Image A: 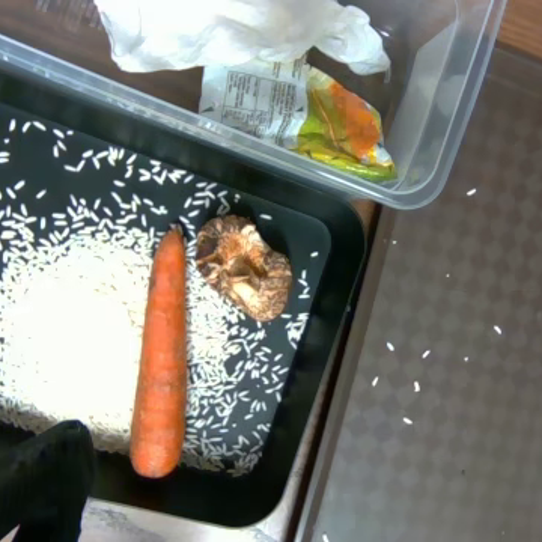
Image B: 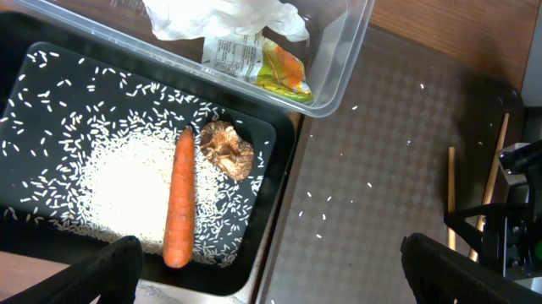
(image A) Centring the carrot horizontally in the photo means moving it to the right.
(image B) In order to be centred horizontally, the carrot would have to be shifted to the right.
